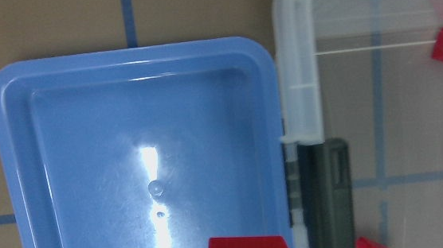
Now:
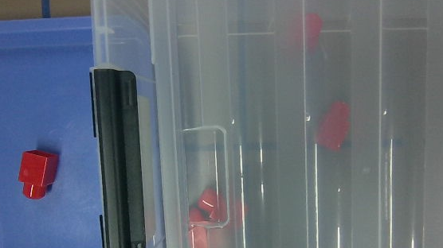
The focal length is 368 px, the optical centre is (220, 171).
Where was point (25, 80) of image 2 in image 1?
[112, 124]
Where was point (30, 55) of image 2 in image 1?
[117, 91]
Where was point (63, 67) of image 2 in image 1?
[160, 103]
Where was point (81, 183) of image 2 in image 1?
[190, 241]
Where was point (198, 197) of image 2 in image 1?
hidden
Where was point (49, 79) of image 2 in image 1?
[143, 120]
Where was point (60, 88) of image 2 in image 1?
[158, 130]
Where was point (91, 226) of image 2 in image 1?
out of view
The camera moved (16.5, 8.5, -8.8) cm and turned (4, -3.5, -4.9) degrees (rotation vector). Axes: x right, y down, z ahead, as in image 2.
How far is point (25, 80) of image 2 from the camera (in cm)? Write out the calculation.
Same point in image 1: (112, 124)
Lens distortion: small
With the camera's turn undone = (112, 124) rotated by (-4, 3.5, 4.9) degrees = (140, 143)
Disparity in x = 140 - 25 = 115 px
Pixels from centre = 140 - 220 = -80 px
Depth = (focal length * move right - pixels from centre * move ahead) / disparity = (368 * 16.5 - (-80) * (-8.8)) / 115 = (6072 - 704) / 115 = 5368 / 115 = 46.7 cm
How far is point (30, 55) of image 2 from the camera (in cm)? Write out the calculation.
Same point in image 1: (117, 91)
Lens distortion: small
With the camera's turn undone = (117, 91) rotated by (-4, 3.5, 4.9) degrees = (148, 111)
Disparity in x = 148 - 30 = 118 px
Pixels from centre = 148 - 220 = -72 px
Depth = (focal length * move right - pixels from centre * move ahead) / disparity = (368 * 16.5 - (-72) * (-8.8)) / 118 = (6072 - 633.6) / 118 = 5438.4 / 118 = 46.1 cm
